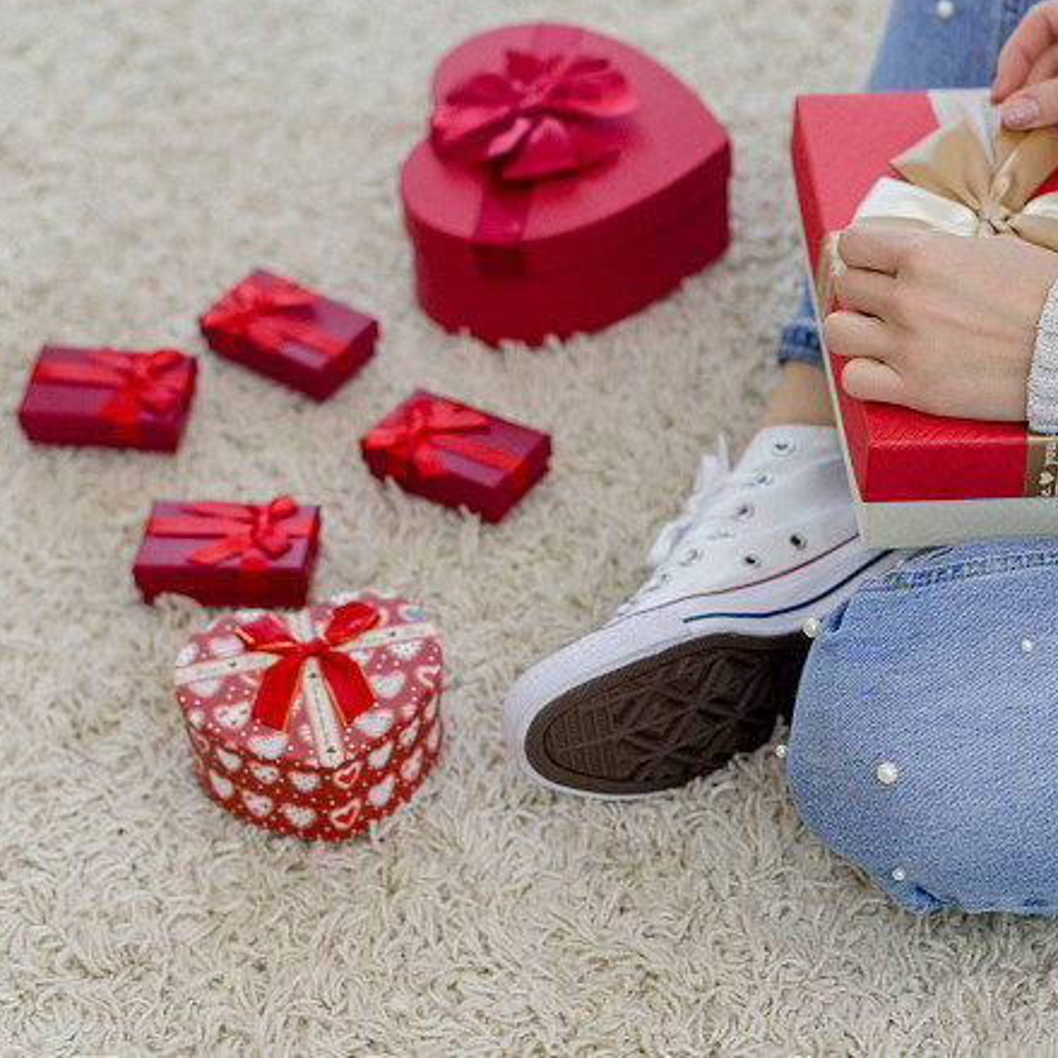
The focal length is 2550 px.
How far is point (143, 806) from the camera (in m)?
1.154
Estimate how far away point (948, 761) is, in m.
1.036
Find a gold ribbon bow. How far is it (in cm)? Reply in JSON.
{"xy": [1006, 195], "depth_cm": 112.7}
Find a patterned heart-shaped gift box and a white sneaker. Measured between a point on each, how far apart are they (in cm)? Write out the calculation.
Patterned heart-shaped gift box: at (313, 712), depth ≈ 112.0 cm
White sneaker: at (703, 628), depth ≈ 113.0 cm
Offset across the image ≈ 17.5 cm
Depth offset = 113.0 − 112.0 = 1.0 cm
Total distance = √(offset across the image² + depth offset²) = √(17.5² + 1.0²) = 17.5 cm
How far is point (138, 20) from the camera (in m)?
1.568
